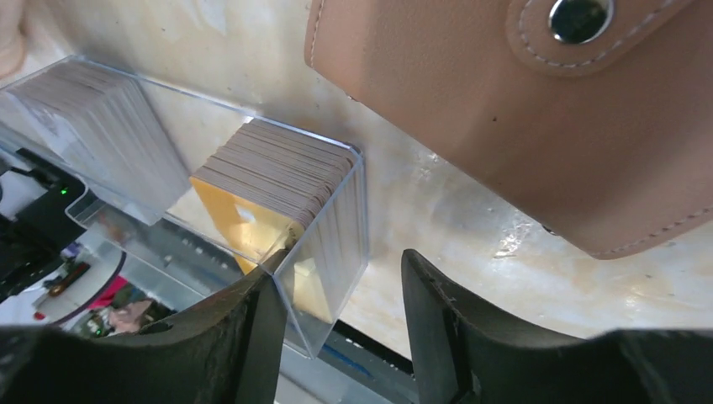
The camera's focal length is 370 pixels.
Operator: Could you work out how far sideways the hand needs to shift to line up with the brown leather card holder near column 504, row 110?
Options: left: 3.9 centimeters | right: 3.9 centimeters
Robot: right: 3.9 centimeters
